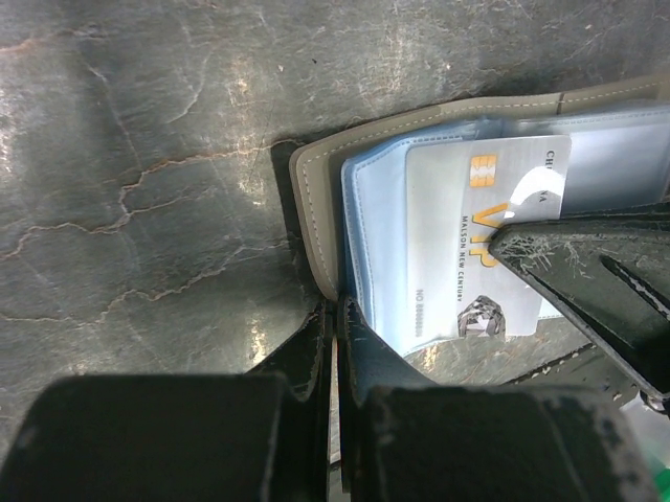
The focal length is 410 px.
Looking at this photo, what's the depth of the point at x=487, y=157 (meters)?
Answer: 0.138 meters
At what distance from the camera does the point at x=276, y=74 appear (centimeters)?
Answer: 10.9 centimeters
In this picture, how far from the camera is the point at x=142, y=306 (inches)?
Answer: 4.7 inches
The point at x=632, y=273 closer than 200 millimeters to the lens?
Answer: Yes
